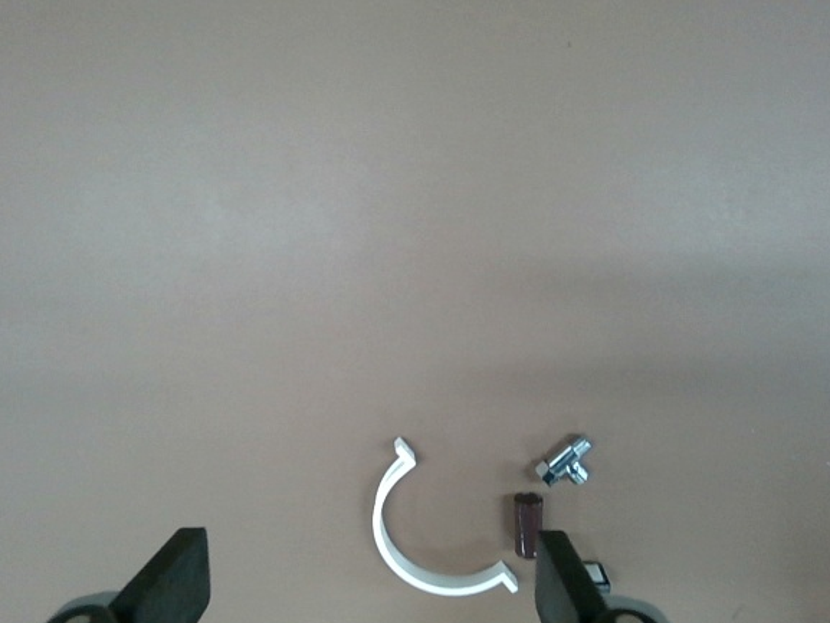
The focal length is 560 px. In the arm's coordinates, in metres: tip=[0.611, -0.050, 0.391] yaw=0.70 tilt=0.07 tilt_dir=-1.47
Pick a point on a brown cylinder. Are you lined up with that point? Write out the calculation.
Brown cylinder: pixel (528, 504)
Where the gripper would land: (412, 357)
Gap right in the picture ≈ 0.113 m
Gap up in the picture ≈ -0.148 m
Picture right, in the arm's axes = (cos(yaw), sin(yaw)) = (cos(0.70), sin(0.70)) = (0.765, 0.644)
Picture up, in the arm's axes = (-sin(yaw), cos(yaw)) = (-0.644, 0.765)
Move = gap right × picture right + gap up × picture up = 0.113 × (0.765, 0.644) + (-0.148) × (-0.644, 0.765) = (0.182, -0.040) m
Target = tip + move = (0.611, -0.050) + (0.182, -0.040) = (0.793, -0.090) m
Length of the move = √(0.182² + (-0.040)²) = 0.186 m
Lined up (within 0.02 m)? 0.186 ≥ 0.02, so no
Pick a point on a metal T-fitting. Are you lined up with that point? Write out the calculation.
Metal T-fitting: pixel (561, 464)
Where the gripper would land: (412, 357)
Gap right in the picture ≈ 0.147 m
Gap up in the picture ≈ -0.108 m
Picture right, in the arm's axes = (cos(yaw), sin(yaw)) = (cos(0.70), sin(0.70)) = (0.765, 0.644)
Picture up, in the arm's axes = (-sin(yaw), cos(yaw)) = (-0.644, 0.765)
Move = gap right × picture right + gap up × picture up = 0.147 × (0.765, 0.644) + (-0.108) × (-0.644, 0.765) = (0.182, 0.012) m
Target = tip + move = (0.611, -0.050) + (0.182, 0.012) = (0.793, -0.038) m
Length of the move = √(0.182² + 0.012²) = 0.182 m
Lined up (within 0.02 m)? 0.182 ≥ 0.02, so no
